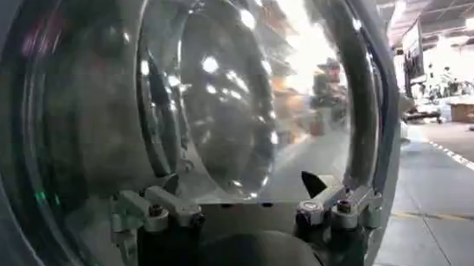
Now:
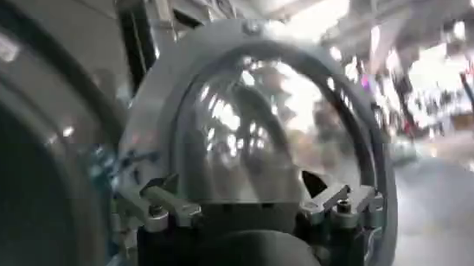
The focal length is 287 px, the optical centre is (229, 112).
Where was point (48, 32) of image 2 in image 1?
out of view
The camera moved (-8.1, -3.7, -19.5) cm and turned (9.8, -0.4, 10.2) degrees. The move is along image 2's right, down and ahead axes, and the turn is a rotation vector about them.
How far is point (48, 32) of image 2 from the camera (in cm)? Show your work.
In image 1: out of view, so can't triangulate
Estimated depth ≈ 35.7 cm
